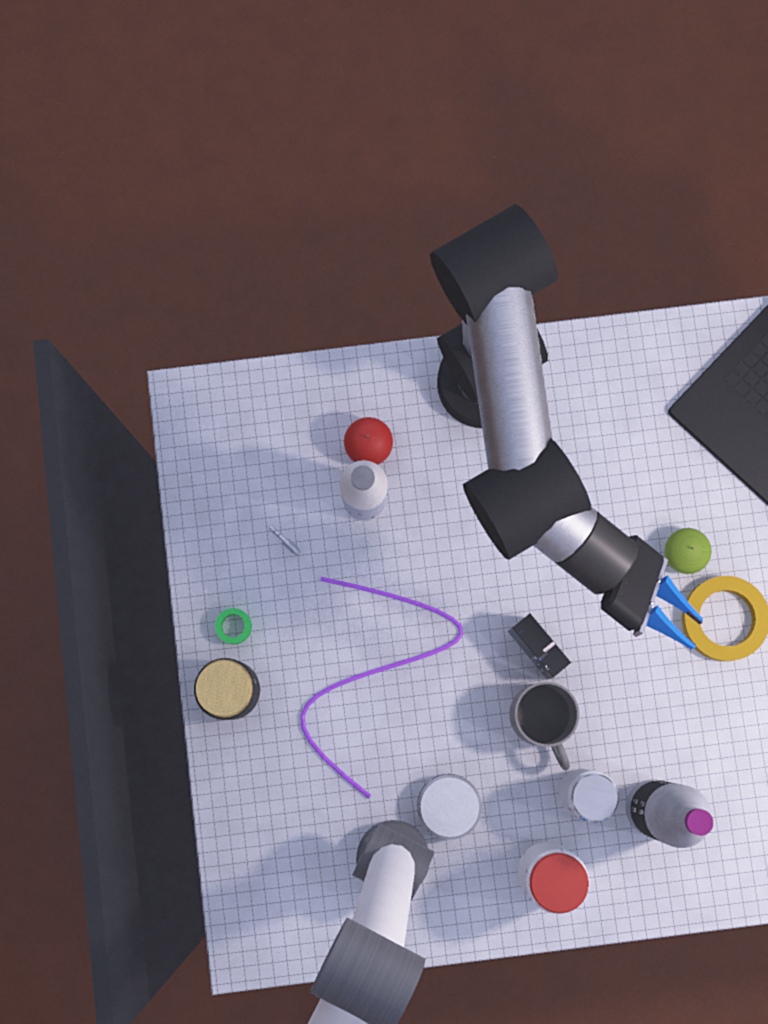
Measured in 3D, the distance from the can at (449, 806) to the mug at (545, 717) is 0.2 metres.
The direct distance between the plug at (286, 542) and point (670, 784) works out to 0.6 metres.
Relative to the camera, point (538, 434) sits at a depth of 1.6 metres.
